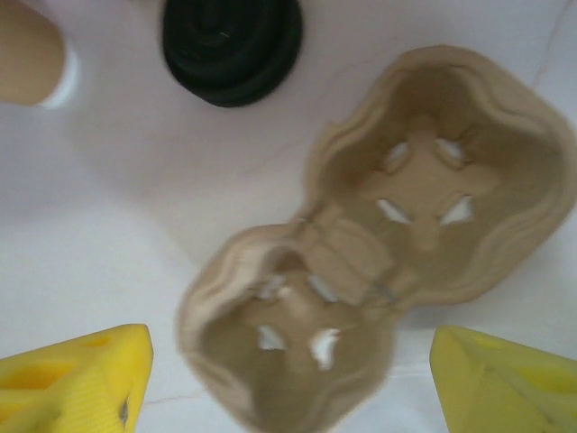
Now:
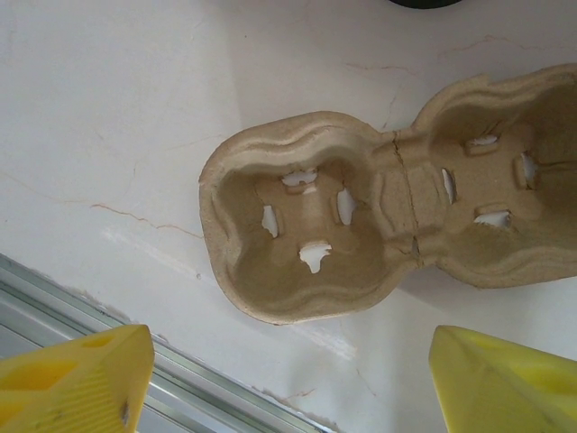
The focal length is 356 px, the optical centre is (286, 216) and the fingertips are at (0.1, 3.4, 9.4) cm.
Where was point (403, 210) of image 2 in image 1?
[348, 275]
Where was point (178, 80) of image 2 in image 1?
[140, 270]
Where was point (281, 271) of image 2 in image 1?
[307, 378]
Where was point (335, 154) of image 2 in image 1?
[279, 253]
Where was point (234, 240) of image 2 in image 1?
[236, 385]
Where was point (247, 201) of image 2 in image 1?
[237, 337]
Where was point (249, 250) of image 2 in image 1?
[259, 382]
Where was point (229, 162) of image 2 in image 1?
[194, 322]
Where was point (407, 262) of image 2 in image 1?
[388, 316]
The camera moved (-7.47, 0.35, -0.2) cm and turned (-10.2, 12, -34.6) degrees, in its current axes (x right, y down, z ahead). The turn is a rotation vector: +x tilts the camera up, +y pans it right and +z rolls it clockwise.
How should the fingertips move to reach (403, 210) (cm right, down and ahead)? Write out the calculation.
Match in image 1: (348, 275)
Lens distortion: small
Corrected for the turn = (348, 275) rotated by (10.2, -12, 34.6) degrees = (252, 217)
Shift in x = 252 - 403 = -151 px
Pixels from centre = 252 - 286 = -34 px
Depth = (focal length · move right - pixels from centre · move ahead) / shift = (356 · (-7.47) - (-34) · (-0.2)) / (-151) = (-2659.32 - 6.8) / (-151) = -2666.12 / (-151) = 17.7 cm
Right of the camera = (x - centre x) · depth / focal length = (403 - 286) · 17.7 / 356 = 5.8 cm
Down from the camera = (y - centre y) · depth / focal length = (210 - 216) · 17.7 / 356 = -0.3 cm
From the fingertips = (right, down, depth) - fingertips = (5.8, -0.3, 17.7) - (0.1, 3.4, 9.4) = (5.7, -3.7, 8.3) cm
Between the fingers? no
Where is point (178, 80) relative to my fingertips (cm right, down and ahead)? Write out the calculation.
Match in image 1: (140, 270)
Lens distortion: small
Corrected for the turn = (140, 270) rotated by (10.2, -12, 34.6) degrees = (59, 84)
Shift in x = 59 - 178 = -119 px
Pixels from centre = 59 - 286 = -227 px
Depth = (focal length · move right - pixels from centre · move ahead) / shift = (356 · (-7.47) - (-227) · (-0.2)) / (-119) = (-2659.32 - 45.4) / (-119) = -2704.72 / (-119) = 22.7 cm
Right of the camera = (x - centre x) · depth / focal length = (178 - 286) · 22.7 / 356 = -6.9 cm
Down from the camera = (y - centre y) · depth / focal length = (80 - 216) · 22.7 / 356 = -8.7 cm
From the fingertips = (right, down, depth) - fingertips = (-6.9, -8.7, 22.7) - (0.1, 3.4, 9.4) = (-7.0, -12.1, 13.3) cm
Between the fingers? no
